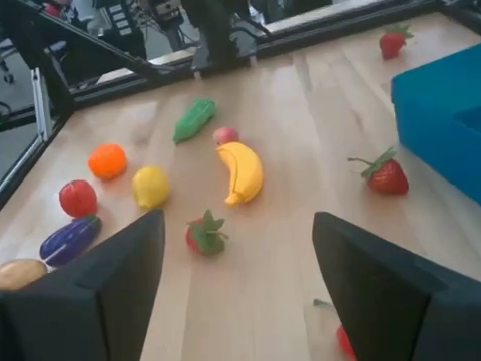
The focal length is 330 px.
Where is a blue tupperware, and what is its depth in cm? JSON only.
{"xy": [461, 96], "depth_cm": 33.3}
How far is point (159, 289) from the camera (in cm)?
29.6
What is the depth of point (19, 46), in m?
0.629
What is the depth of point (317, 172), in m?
0.346
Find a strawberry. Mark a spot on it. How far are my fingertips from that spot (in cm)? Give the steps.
Where the fingertips would meet: at (241, 234), depth ≈ 10.9 cm
Strawberry: at (204, 237), depth ≈ 29.2 cm
Ahead = object depth - fingertip depth = 29.2 - 10.9 = 18.3 cm
Right of the fingertips ≈ -1.5 cm
Down from the fingertips ≈ 3.3 cm
Total distance = √(ahead² + right² + down²) = √(18.3² + (-1.5)² + 3.3²) = 18.7 cm
